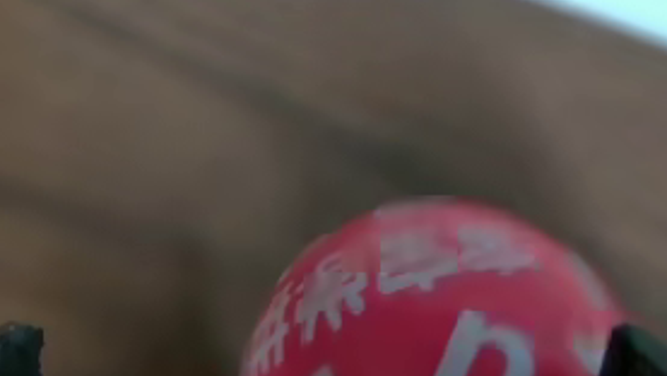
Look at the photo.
Please tell me the depth of the red ball at <429, 365> as seen from the camera. 10.0 centimeters
Please tell me the depth of pixel <63, 292> as seen from the camera. 17.6 centimeters
Please tell me the depth of pixel <196, 232> as seen from the camera. 18.8 centimeters
Please tell me the depth of pixel <297, 143> as seen from the camera. 20.5 centimeters
Please tell me the depth of pixel <376, 143> as seen from the camera. 20.8 centimeters
